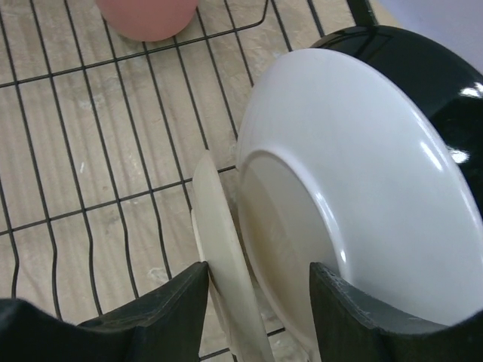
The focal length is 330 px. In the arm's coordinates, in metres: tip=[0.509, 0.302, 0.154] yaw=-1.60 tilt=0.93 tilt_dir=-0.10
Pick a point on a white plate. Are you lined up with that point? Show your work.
White plate: pixel (232, 294)
Going straight down, the gripper lands at: (247, 261)
Offset right in the picture: about -0.012 m
Offset up in the picture: about -0.010 m
Picture right, in the arm's axes = (cos(yaw), sin(yaw)) = (cos(-1.60), sin(-1.60)) = (-0.029, -1.000)
Picture up, in the arm's axes = (-sin(yaw), cos(yaw)) = (1.000, -0.029)
Move = offset right * picture right + offset up * picture up = -0.012 * (-0.029, -1.000) + (-0.010) * (1.000, -0.029) = (-0.010, 0.012) m
New position = tip + move = (0.509, 0.302) + (-0.010, 0.012) = (0.499, 0.314) m
Length of the move = sqrt((-0.010)^2 + 0.012^2) = 0.016 m
Lined up (within 0.02 m)? 0.016 < 0.02, so yes
